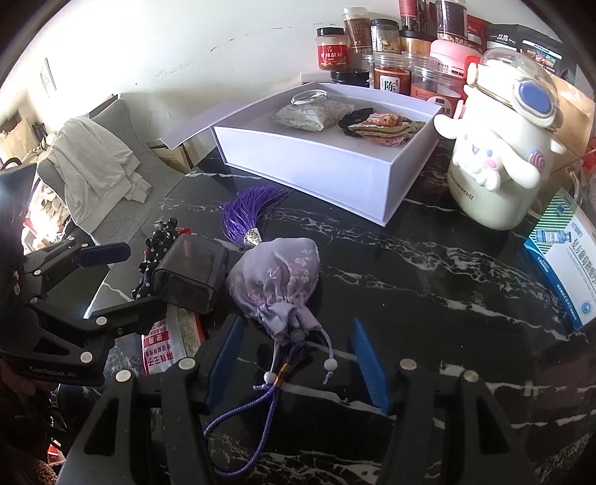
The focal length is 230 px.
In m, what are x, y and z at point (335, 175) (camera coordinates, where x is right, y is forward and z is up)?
(0.032, 0.178, 0.068)

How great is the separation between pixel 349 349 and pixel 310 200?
0.460ft

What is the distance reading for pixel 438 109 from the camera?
20.8cm

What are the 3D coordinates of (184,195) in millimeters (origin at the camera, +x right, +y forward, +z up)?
(-143, 260, 79)

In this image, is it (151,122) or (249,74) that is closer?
(249,74)

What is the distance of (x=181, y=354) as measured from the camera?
0.442 feet

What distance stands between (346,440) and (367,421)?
1.7 centimetres

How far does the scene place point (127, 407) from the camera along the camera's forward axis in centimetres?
4.6

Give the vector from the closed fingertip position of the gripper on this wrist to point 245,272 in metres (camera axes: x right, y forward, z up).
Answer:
(-0.031, 0.002, 0.028)

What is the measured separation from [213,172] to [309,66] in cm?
42.0

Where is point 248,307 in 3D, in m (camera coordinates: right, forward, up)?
(-0.027, 0.127, -0.028)

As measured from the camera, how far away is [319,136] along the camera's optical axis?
28.6cm

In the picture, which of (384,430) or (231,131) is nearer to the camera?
(384,430)

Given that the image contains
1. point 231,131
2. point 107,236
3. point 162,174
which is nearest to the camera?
point 231,131

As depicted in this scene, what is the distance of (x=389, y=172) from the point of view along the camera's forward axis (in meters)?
0.141

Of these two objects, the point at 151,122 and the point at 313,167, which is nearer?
the point at 313,167

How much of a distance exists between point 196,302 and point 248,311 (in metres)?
0.038

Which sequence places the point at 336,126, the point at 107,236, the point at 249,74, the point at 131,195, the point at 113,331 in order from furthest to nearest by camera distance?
1. the point at 131,195
2. the point at 107,236
3. the point at 249,74
4. the point at 336,126
5. the point at 113,331

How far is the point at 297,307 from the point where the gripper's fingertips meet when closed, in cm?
1.3

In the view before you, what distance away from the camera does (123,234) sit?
622 mm

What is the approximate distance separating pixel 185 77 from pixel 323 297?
32.40 inches

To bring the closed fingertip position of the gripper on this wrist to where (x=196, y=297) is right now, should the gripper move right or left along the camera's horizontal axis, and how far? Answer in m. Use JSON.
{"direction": "left", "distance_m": 0.065}

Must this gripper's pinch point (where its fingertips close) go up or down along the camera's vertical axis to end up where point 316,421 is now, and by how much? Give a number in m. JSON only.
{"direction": "down", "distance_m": 0.058}

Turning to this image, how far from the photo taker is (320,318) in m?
0.146

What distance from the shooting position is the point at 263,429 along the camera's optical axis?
0.352 feet

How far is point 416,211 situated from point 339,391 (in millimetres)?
165

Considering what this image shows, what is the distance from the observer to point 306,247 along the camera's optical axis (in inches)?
5.72
